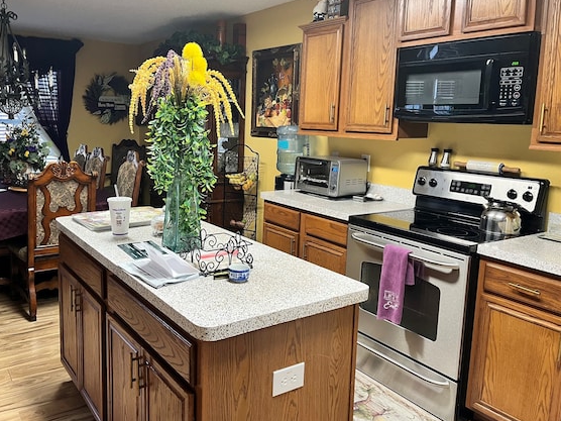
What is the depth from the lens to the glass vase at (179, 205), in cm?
191.7
